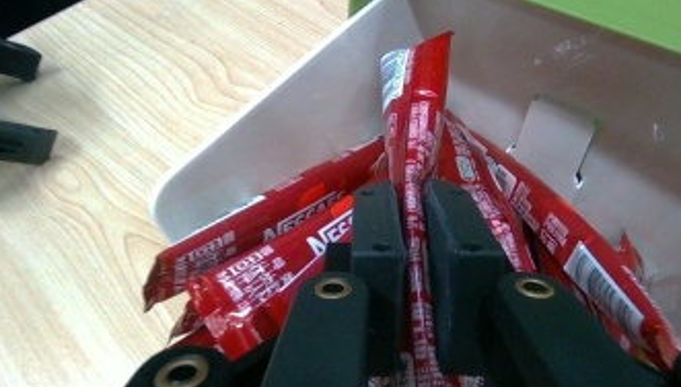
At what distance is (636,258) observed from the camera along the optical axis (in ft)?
0.600

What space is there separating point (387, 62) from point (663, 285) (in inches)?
5.59

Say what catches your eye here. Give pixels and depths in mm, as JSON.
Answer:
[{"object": "white box", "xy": [587, 77], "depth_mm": 148}]

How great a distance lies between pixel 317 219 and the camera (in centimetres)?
14.6

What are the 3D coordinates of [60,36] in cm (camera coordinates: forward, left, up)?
(37.6, 22.8, 12.8)

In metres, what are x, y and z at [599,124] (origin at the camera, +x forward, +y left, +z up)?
(0.160, -0.096, 0.025)

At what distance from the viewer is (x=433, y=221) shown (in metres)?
0.090

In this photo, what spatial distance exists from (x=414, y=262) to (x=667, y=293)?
14.0 cm

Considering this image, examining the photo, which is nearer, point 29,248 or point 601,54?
point 601,54

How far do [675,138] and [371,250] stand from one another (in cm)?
12.8

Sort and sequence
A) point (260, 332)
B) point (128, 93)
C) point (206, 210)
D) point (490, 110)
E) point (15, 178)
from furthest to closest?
point (128, 93), point (15, 178), point (490, 110), point (206, 210), point (260, 332)

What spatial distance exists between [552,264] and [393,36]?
0.101 meters

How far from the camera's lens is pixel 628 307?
0.081 meters

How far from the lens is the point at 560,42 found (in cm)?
14.5

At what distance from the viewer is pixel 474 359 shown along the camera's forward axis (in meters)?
0.077

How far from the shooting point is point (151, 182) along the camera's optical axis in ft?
0.890

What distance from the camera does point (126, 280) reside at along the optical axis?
233 mm

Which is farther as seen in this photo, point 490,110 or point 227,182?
point 490,110
